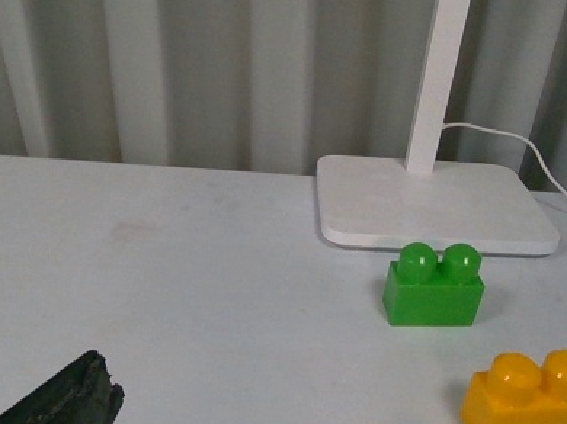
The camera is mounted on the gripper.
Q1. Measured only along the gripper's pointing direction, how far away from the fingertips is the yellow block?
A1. 6.3 inches

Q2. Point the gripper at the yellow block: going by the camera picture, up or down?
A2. down

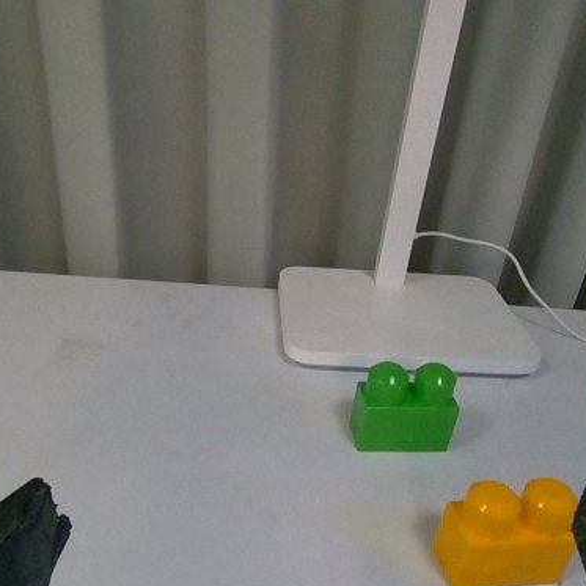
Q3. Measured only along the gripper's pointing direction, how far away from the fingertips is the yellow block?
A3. 6.2 inches

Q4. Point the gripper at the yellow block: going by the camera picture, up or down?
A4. down

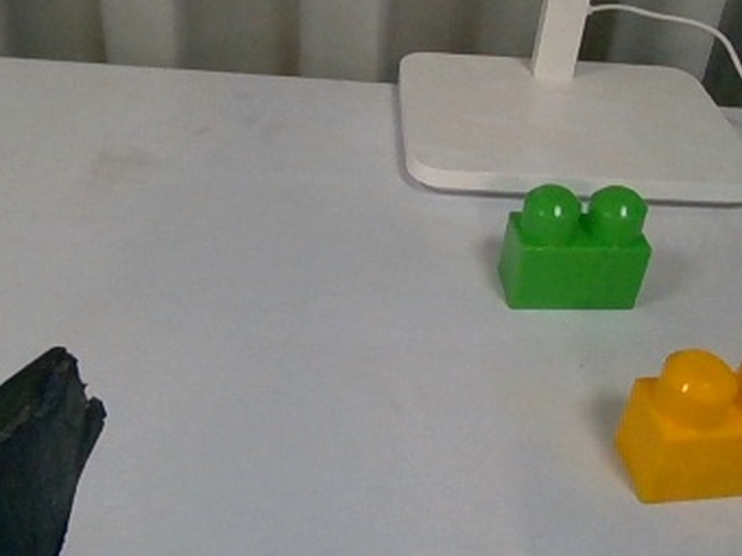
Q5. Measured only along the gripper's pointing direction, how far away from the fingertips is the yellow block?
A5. 6.2 inches

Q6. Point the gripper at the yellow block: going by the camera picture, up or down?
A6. down

